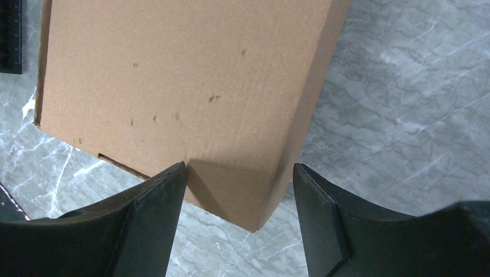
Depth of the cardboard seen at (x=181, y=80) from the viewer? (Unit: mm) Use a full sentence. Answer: From the lens, the cardboard seen at (x=181, y=80) is about 142 mm away.
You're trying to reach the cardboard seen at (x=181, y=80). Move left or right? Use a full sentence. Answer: The side of the gripper that the cardboard seen at (x=181, y=80) is on is the left.
